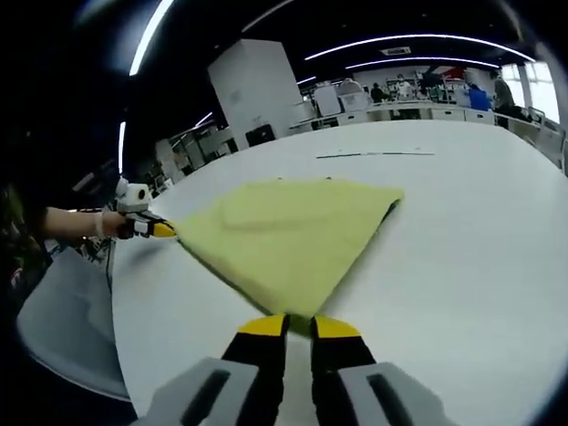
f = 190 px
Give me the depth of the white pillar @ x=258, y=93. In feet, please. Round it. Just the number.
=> 8
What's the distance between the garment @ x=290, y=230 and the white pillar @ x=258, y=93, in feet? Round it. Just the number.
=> 10
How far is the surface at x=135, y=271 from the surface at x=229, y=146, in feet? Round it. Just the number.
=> 12
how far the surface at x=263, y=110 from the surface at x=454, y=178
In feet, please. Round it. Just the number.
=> 9
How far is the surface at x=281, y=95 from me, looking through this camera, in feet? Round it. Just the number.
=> 9
